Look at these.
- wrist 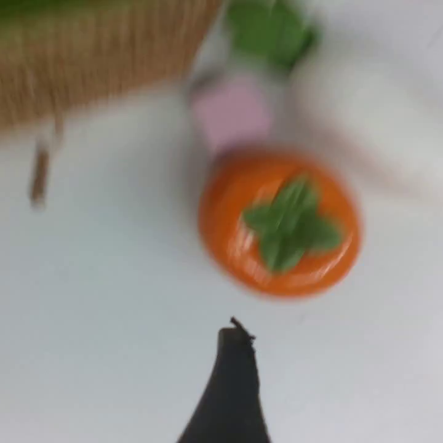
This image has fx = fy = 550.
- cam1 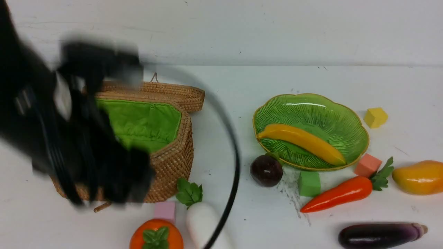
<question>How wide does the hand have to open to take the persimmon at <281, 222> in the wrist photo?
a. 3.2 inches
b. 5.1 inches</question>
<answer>a</answer>
